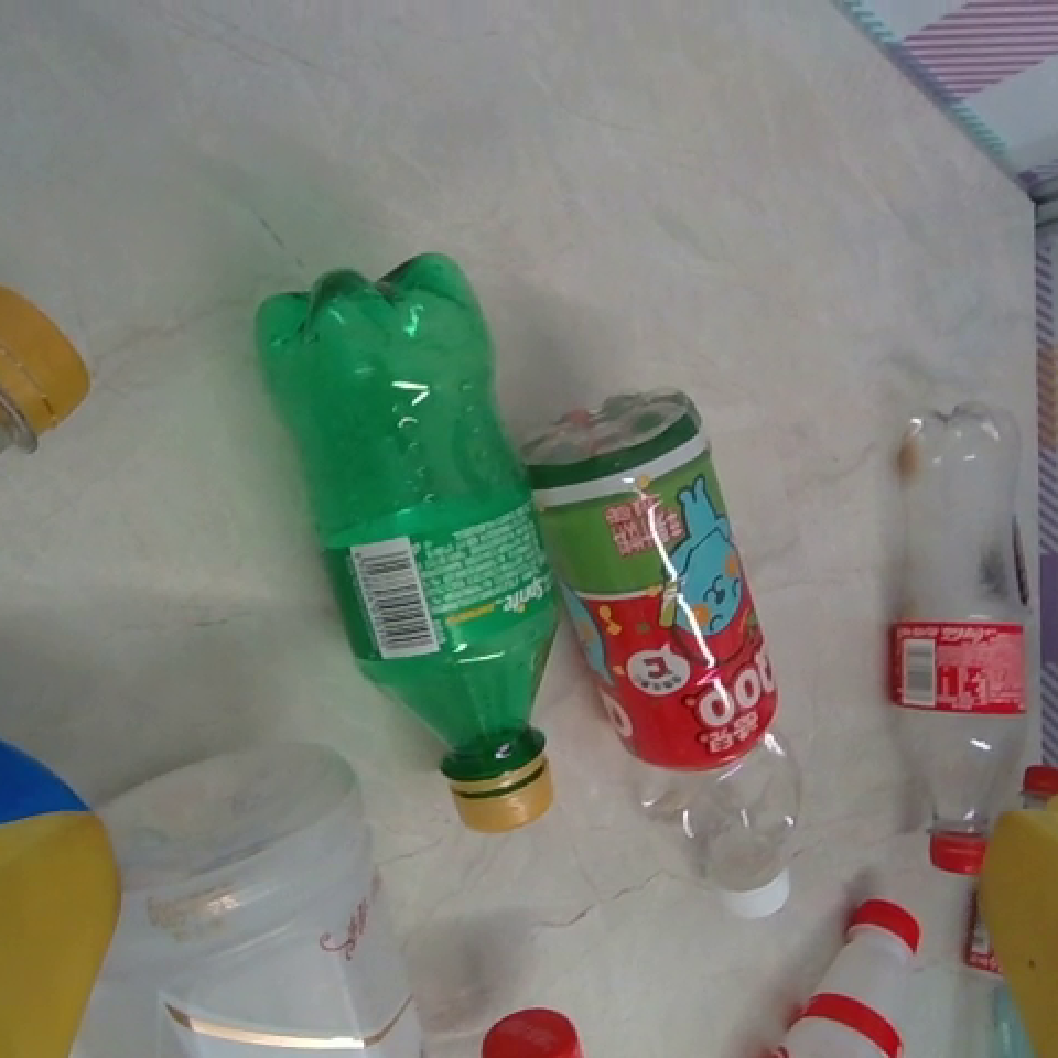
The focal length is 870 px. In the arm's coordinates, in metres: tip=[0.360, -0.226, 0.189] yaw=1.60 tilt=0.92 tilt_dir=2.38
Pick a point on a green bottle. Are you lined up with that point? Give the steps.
Green bottle: pixel (380, 369)
Where the gripper would land if it went straight down: (90, 745)
Gap right in the image ≈ 0.046 m
Gap up in the image ≈ 0.092 m
Image right, in the arm's axes = (cos(yaw), sin(yaw)) = (cos(1.60), sin(1.60)) = (-0.029, 1.000)
Image up, in the arm's axes = (-sin(yaw), cos(yaw)) = (-1.000, -0.029)
Move = gap right * image right + gap up * image up = 0.046 * (-0.029, 1.000) + 0.092 * (-1.000, -0.029) = (-0.093, 0.043) m
Goal = tip + move = (0.360, -0.226) + (-0.093, 0.043) = (0.267, -0.183) m
Distance to move = sqrt((-0.093)^2 + 0.043^2) = 0.102 m
Lined up (within 0.02 m)? 0.102 >= 0.02, so no
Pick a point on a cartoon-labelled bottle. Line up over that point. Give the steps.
Cartoon-labelled bottle: pixel (638, 538)
Where the gripper would land if it went straight down: (90, 745)
Gap right in the image ≈ 0.131 m
Gap up in the image ≈ 0.055 m
Image right, in the arm's axes = (cos(yaw), sin(yaw)) = (cos(1.60), sin(1.60)) = (-0.029, 1.000)
Image up, in the arm's axes = (-sin(yaw), cos(yaw)) = (-1.000, -0.029)
Move = gap right * image right + gap up * image up = 0.131 * (-0.029, 1.000) + 0.055 * (-1.000, -0.029) = (-0.059, 0.129) m
Goal = tip + move = (0.360, -0.226) + (-0.059, 0.129) = (0.301, -0.097) m
Distance to move = sqrt((-0.059)^2 + 0.129^2) = 0.142 m
Lined up to begin with (within 0.02 m)? 0.142 >= 0.02, so no
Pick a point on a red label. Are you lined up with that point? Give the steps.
Red label: pixel (966, 666)
Where the gripper would land if it went straight down: (90, 745)
Gap right in the image ≈ 0.391 m
Gap up in the image ≈ 0.012 m
Image right, in the arm's axes = (cos(yaw), sin(yaw)) = (cos(1.60), sin(1.60)) = (-0.029, 1.000)
Image up, in the arm's axes = (-sin(yaw), cos(yaw)) = (-1.000, -0.029)
Move = gap right * image right + gap up * image up = 0.391 * (-0.029, 1.000) + 0.012 * (-1.000, -0.029) = (-0.023, 0.391) m
Goal = tip + move = (0.360, -0.226) + (-0.023, 0.391) = (0.337, 0.165) m
Distance to move = sqrt((-0.023)^2 + 0.391^2) = 0.392 m
Lined up (within 0.02 m)? 0.392 >= 0.02, so no
